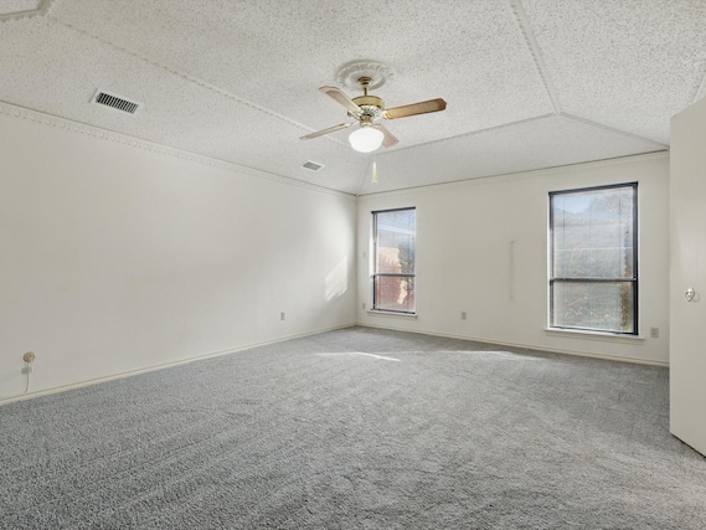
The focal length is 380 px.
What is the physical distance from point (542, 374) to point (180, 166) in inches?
187

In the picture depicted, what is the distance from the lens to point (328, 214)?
6.62 metres

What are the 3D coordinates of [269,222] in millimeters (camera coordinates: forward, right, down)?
(5564, -1244, -627)

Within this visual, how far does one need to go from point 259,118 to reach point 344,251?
3379 millimetres

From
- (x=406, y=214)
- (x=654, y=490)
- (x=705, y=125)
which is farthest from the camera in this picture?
(x=406, y=214)

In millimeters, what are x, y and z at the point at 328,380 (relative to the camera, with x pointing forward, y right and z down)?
(3839, -259, 1179)

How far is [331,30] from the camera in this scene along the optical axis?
2.52 m

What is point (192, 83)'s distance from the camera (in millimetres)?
3241

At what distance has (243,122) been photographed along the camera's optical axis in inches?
158

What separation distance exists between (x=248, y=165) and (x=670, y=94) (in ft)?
14.8

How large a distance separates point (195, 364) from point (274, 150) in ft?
9.26

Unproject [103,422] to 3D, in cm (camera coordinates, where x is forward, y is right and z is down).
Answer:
(275, -187, 118)

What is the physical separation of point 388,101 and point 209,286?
3068 mm

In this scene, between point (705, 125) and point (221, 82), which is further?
point (221, 82)

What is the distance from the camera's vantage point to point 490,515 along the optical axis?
1.79 metres

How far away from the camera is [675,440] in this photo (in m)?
2.61

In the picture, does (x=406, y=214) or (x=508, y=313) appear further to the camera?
(x=406, y=214)

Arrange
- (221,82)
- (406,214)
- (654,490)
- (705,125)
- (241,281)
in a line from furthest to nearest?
1. (406,214)
2. (241,281)
3. (221,82)
4. (705,125)
5. (654,490)

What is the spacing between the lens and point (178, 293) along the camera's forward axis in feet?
14.5

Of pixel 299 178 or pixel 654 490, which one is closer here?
pixel 654 490

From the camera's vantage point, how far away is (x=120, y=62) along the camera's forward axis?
2.87 metres

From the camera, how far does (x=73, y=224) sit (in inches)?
140

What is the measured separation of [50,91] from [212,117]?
52.6 inches
